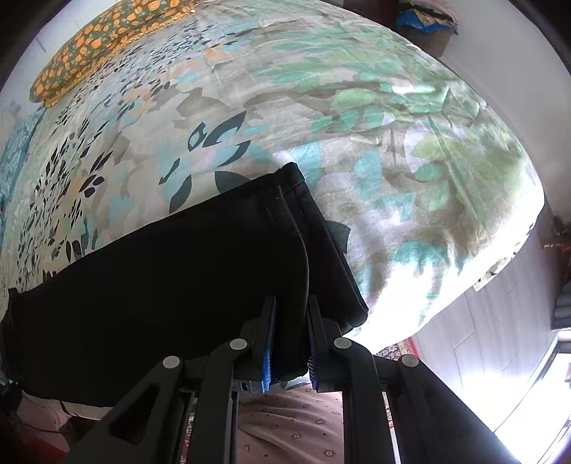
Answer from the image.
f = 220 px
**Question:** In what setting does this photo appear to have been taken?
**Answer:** The photo appears to have been taken in a bedroom, over a bed.

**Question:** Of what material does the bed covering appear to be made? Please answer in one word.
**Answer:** Fabric

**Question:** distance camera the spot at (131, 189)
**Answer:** 0.195 metres

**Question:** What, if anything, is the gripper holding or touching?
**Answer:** A piece of black fabric.

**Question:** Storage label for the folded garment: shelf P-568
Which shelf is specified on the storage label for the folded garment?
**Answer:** Shelf P-568

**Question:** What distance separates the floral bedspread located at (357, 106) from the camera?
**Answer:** 0.192 metres

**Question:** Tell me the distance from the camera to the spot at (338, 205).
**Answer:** 0.165 metres

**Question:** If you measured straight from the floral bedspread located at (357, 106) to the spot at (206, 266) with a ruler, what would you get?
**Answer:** 0.212 metres

